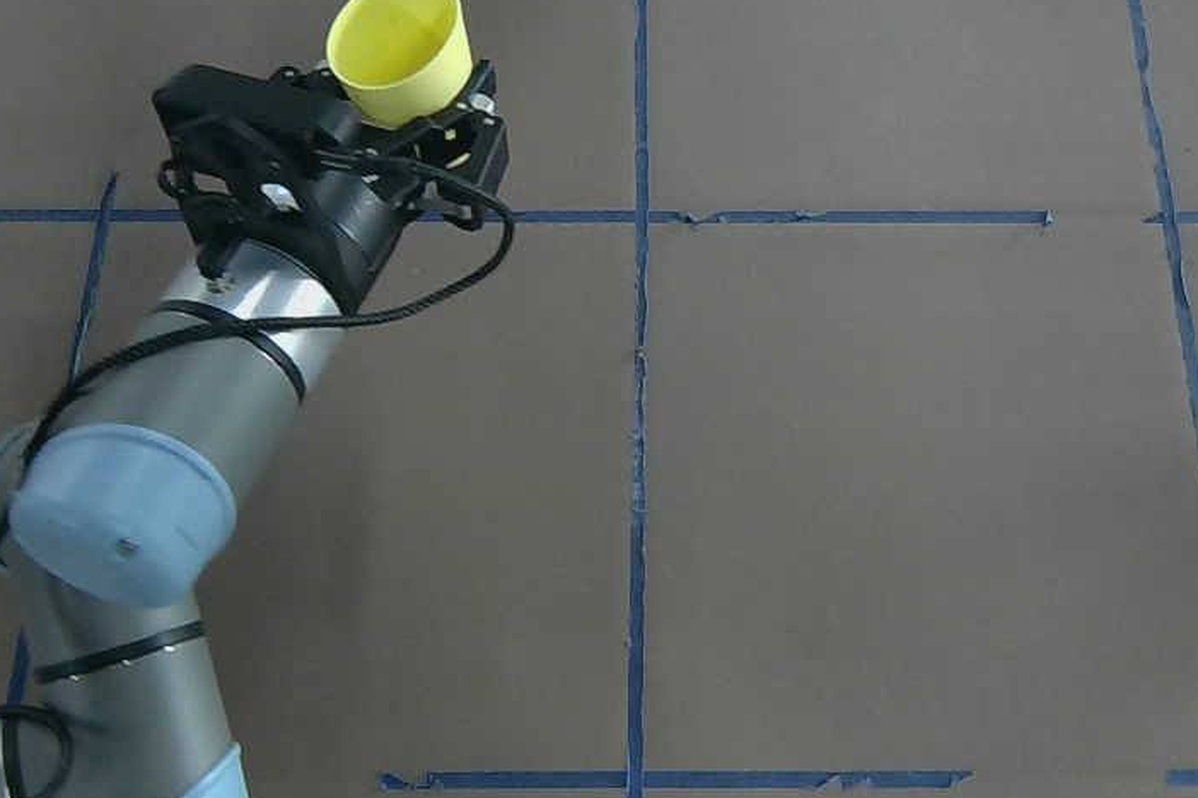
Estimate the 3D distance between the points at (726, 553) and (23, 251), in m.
0.566
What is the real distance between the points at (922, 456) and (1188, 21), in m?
0.442
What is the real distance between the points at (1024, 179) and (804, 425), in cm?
26.1
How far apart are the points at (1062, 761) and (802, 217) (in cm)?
41.6
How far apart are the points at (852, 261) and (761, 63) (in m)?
0.184
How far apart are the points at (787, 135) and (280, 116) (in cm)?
50.4
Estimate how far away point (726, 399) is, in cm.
85.1
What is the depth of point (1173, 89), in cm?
94.1
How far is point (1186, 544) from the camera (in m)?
0.816
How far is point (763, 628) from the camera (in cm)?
79.0
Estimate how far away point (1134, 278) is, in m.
0.885
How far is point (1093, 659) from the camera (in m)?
0.788
